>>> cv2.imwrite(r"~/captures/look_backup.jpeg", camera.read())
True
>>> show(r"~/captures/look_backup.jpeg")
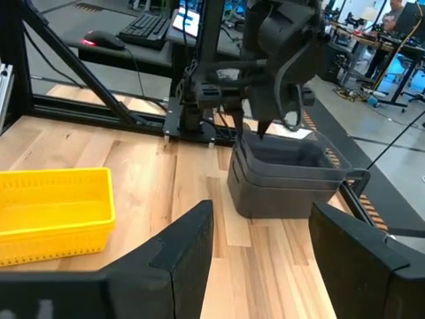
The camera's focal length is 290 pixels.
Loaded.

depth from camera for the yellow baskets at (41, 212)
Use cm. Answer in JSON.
{"result_cm": 44.2}
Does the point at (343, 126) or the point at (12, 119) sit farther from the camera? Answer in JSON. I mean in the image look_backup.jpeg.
{"result": "point at (343, 126)"}
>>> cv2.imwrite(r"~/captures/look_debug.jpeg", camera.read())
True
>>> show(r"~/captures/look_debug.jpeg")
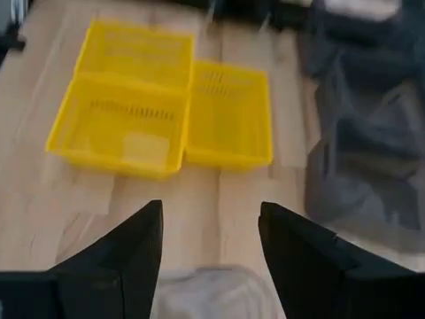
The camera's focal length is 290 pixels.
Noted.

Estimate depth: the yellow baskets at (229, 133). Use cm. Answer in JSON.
{"result_cm": 43.7}
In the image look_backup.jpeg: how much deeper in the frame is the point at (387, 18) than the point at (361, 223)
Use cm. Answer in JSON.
{"result_cm": 372.3}
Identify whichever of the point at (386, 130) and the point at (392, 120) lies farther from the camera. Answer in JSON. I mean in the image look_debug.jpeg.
{"result": "point at (392, 120)"}
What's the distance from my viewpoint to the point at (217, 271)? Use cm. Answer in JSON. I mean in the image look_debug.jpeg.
{"result_cm": 34.0}
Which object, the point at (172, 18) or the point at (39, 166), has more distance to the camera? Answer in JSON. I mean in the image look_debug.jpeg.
{"result": "point at (172, 18)"}
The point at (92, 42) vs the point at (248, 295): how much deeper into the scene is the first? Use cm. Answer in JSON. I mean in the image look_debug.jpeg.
{"result_cm": 6.2}
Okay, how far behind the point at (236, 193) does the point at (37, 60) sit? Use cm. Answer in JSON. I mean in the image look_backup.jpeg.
{"result_cm": 19.9}
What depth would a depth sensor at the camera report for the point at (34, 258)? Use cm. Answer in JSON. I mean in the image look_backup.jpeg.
{"result_cm": 37.9}
